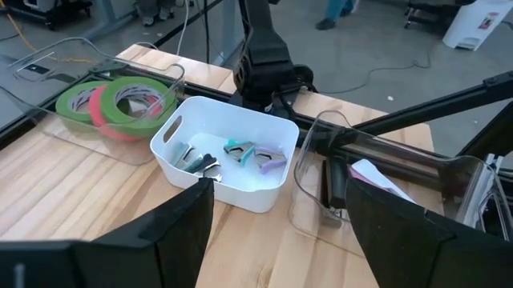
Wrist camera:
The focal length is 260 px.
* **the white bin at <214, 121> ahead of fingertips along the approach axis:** 34.9 centimetres
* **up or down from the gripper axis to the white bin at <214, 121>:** down
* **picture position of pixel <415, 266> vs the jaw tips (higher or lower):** lower
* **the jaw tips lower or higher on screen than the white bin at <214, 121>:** lower
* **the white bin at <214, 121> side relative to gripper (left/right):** left
